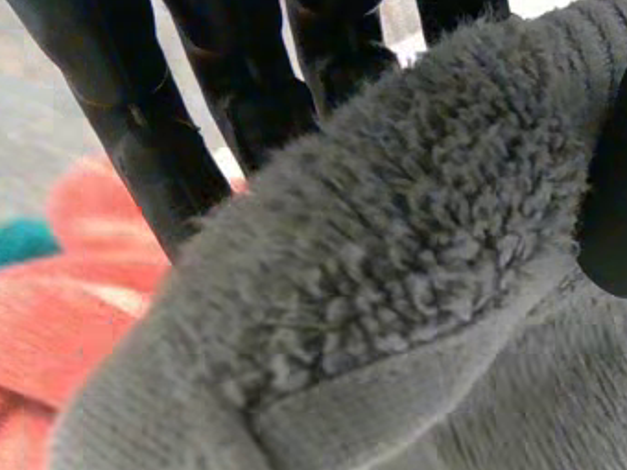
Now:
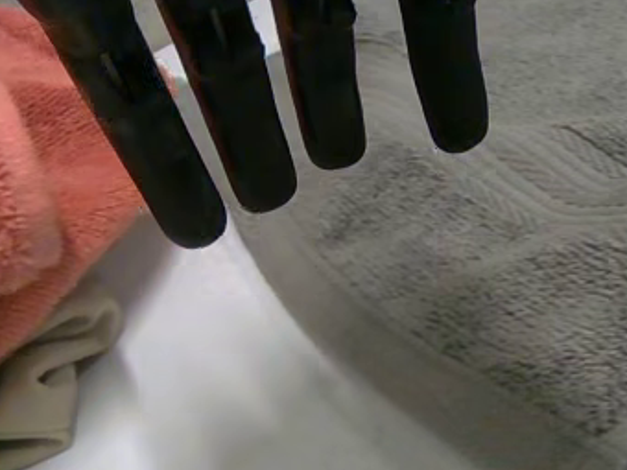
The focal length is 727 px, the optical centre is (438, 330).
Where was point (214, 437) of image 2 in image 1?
out of view
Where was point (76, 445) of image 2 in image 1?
out of view
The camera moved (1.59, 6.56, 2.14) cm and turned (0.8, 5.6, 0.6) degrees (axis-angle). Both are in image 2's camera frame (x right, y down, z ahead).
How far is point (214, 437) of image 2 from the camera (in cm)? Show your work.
In image 1: out of view, so can't triangulate
Depth by eye ≈ 20.1 cm
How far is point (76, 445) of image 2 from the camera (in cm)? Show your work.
In image 1: out of view, so can't triangulate
Depth by eye ≈ 21.6 cm
